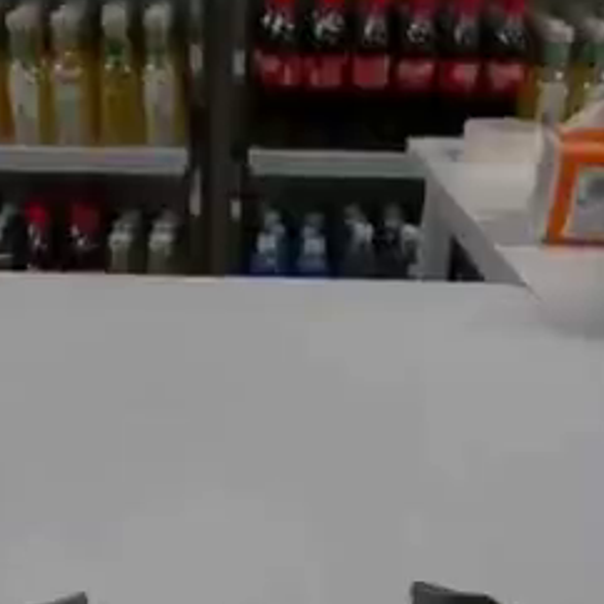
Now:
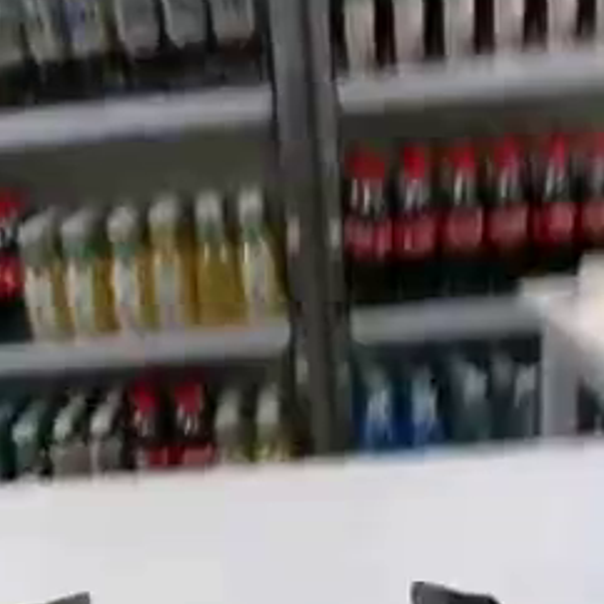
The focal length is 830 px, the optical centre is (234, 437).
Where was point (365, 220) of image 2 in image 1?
[274, 47]
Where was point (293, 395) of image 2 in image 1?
[187, 225]
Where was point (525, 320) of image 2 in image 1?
[411, 171]
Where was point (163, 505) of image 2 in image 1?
[21, 297]
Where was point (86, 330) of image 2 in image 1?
out of view
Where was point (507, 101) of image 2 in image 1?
out of view
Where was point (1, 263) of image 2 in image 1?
out of view
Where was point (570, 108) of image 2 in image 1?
out of view
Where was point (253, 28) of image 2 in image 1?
out of view
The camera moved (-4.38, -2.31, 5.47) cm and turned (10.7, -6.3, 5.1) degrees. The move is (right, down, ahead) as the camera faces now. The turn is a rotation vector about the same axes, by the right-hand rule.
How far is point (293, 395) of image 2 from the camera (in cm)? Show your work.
Match in image 1: (187, 225)
Lens distortion: small
Corrected for the turn = (187, 225) rotated by (-10.7, 6.3, -5.1) degrees = (267, 385)
Disparity in x = 267 - 293 = -26 px
Pixels from centre = 267 - 234 = 33 px
Depth = (focal length × move right - pixels from centre × move ahead) / disparity = (830 × (-4.38) - 33 × 5.47) / (-26) = (-3635.4 - 180.51) / (-26) = -3815.91 / (-26) = 146.8 cm
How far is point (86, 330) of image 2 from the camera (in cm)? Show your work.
Match in image 1: out of view, so can't triangulate
Depth by eye ≈ 138.6 cm
